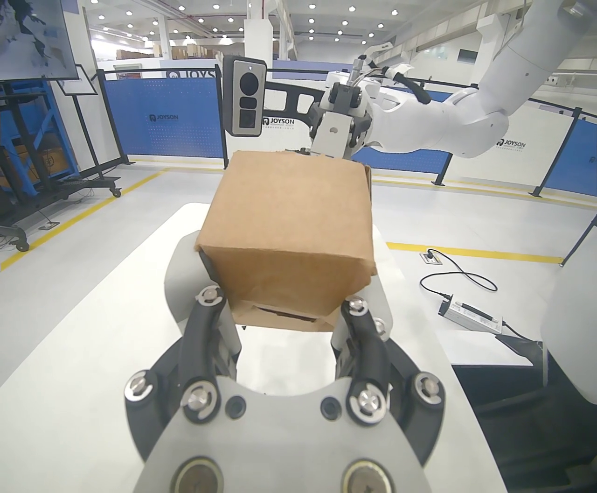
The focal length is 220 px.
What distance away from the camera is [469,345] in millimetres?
621

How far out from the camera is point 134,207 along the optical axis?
78.82 inches

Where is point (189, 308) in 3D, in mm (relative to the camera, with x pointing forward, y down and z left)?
(89, 23, 39)

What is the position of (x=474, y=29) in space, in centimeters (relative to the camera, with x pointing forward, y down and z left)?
(359.9, -407.0, -348.4)

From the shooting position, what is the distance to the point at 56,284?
46.31 inches

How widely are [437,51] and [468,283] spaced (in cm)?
536.7

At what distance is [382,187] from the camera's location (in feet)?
8.797

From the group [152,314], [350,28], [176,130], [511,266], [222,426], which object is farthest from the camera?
[350,28]

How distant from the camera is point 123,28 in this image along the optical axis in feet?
11.530

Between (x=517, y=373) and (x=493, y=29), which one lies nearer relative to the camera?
(x=517, y=373)

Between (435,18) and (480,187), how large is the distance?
13.577 feet

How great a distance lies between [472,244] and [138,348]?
7.232 ft

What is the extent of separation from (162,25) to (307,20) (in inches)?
124.84

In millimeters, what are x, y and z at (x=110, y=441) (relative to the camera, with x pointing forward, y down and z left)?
(210, 197, 181)

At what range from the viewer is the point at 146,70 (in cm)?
248.4

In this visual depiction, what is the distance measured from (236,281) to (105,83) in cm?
388.3

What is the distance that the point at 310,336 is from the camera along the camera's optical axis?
13.48 inches

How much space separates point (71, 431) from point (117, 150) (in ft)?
12.573

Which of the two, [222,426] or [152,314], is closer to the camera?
[222,426]

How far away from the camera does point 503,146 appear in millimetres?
2539

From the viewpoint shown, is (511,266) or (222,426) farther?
(511,266)

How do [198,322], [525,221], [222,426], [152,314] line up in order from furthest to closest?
1. [525,221]
2. [152,314]
3. [198,322]
4. [222,426]

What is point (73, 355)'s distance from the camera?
11.09 inches
